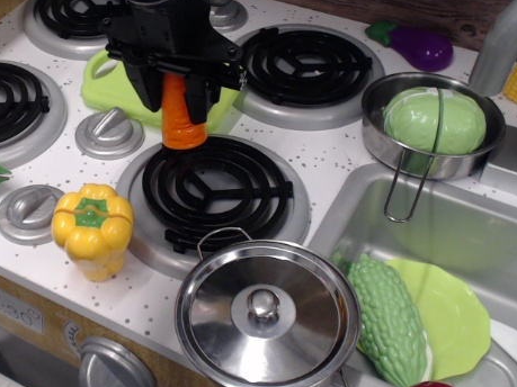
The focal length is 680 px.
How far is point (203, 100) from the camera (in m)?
0.442
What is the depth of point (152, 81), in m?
0.474
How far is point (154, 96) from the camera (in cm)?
48.4
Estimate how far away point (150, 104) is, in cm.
48.1
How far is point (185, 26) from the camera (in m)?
0.420
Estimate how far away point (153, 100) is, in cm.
48.4
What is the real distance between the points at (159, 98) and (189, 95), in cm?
5.0
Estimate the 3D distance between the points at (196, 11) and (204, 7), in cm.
1.1
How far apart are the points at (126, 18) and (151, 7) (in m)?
0.064
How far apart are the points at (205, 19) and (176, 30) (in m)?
0.034
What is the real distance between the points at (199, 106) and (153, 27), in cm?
6.3
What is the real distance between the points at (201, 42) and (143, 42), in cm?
3.6
